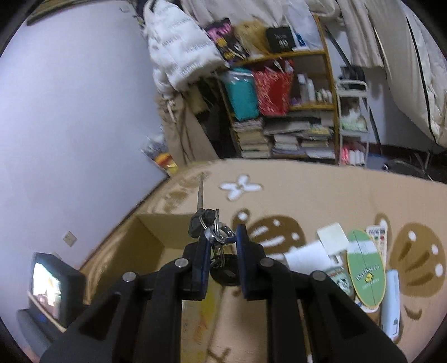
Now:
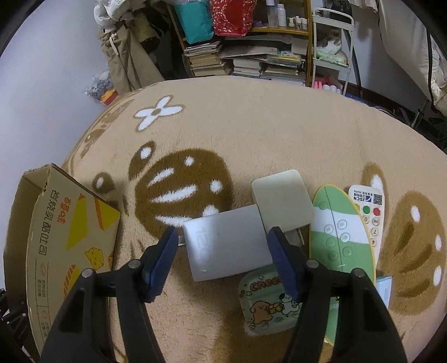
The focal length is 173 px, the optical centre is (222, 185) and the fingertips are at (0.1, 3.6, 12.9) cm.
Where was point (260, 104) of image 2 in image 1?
[313, 185]
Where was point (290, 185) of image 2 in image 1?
[336, 230]
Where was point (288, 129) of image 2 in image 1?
[331, 200]
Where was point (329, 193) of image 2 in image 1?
[355, 233]
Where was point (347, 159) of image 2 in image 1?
[365, 213]
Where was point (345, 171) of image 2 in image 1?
[364, 219]
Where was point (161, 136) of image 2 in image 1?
[252, 206]
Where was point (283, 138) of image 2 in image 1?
[329, 205]
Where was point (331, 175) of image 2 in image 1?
[356, 223]
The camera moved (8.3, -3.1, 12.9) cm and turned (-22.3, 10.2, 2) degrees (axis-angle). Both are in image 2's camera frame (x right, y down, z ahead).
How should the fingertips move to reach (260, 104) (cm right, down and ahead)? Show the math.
In image 1: (313, 185)
Lens distortion: too large to triangulate
Estimated depth: about 22.7 cm
Right of the camera: about 5.6 cm
Down from the camera: about -11.8 cm
Offset = (right, down, depth) - fingertips = (5.6, -11.8, 22.7) - (0.1, 3.6, 12.9) = (5.5, -15.4, 9.8) cm
Between the fingers? no
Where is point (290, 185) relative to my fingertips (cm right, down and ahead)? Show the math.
In image 1: (336, 230)
Lens distortion: too large to triangulate
Estimated depth: about 13.6 cm
Right of the camera: about 5.7 cm
Down from the camera: about 0.0 cm
Offset = (right, down, depth) - fingertips = (5.7, 0.0, 13.6) - (0.1, 3.6, 12.9) = (5.6, -3.6, 0.7) cm
Between the fingers? no
